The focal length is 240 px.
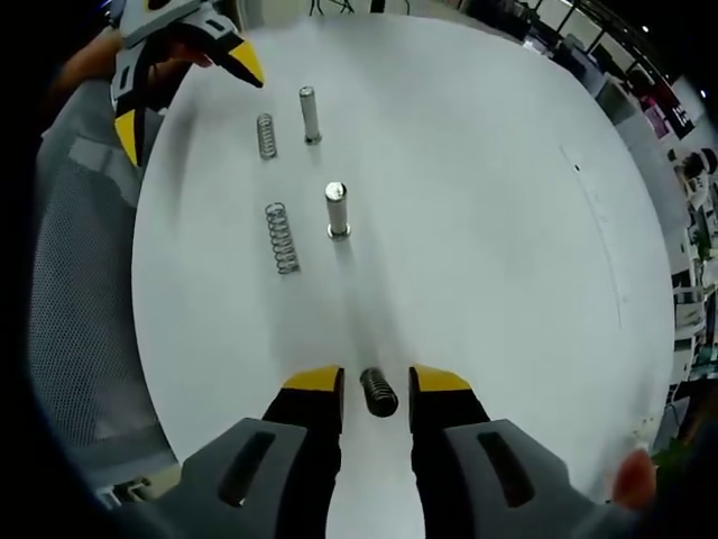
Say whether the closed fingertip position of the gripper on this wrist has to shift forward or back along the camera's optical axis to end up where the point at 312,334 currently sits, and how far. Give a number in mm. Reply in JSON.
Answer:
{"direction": "forward", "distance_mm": 30}

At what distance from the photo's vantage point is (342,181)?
0.608 ft

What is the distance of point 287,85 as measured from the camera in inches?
8.42

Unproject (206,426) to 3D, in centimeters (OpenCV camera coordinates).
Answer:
(-13.0, 13.0, 12.7)

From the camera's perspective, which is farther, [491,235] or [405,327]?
[491,235]

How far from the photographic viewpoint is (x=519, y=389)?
0.516 ft

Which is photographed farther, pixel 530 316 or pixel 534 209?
pixel 534 209

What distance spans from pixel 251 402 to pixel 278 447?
11.8cm

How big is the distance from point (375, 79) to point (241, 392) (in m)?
0.351

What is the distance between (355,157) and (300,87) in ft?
0.451

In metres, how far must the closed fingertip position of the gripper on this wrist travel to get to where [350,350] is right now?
0.034

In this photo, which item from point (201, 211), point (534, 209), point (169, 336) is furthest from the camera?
point (534, 209)

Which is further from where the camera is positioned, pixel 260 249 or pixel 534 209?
pixel 534 209

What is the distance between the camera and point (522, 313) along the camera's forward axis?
174 mm

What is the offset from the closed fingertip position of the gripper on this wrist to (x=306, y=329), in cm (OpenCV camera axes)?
(-4.6, -1.9, 3.1)

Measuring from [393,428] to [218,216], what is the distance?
0.712 feet

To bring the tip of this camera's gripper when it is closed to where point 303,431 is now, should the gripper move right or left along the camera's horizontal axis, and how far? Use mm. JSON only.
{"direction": "left", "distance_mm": 24}

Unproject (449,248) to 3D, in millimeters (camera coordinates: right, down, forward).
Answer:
(65, -14, 180)

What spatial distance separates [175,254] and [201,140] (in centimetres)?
13.1

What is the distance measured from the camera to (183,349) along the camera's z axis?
0.462 ft

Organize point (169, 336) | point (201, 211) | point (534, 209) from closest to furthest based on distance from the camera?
point (169, 336) < point (201, 211) < point (534, 209)

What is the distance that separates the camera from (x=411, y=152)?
0.657 ft

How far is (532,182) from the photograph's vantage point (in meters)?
0.212

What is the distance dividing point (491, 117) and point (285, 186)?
0.268m

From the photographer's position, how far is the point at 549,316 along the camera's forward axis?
17.6cm

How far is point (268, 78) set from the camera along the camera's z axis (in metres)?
0.218

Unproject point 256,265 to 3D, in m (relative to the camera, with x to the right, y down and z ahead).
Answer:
(-0.082, -0.001, 0.163)
